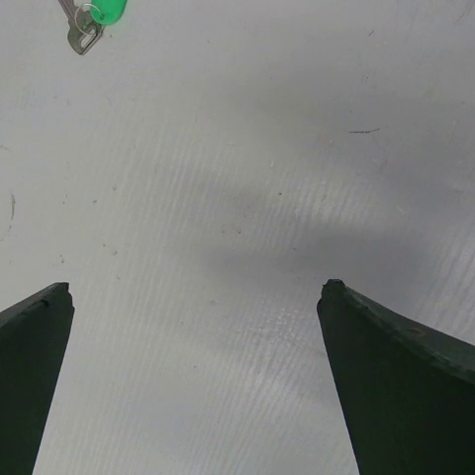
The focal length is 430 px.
sideways offset of the silver key at (82,39) from fingertips (cm; count right as positive):
-7.2
fingertip plane to the silver key at (82,39) (cm):
18.8
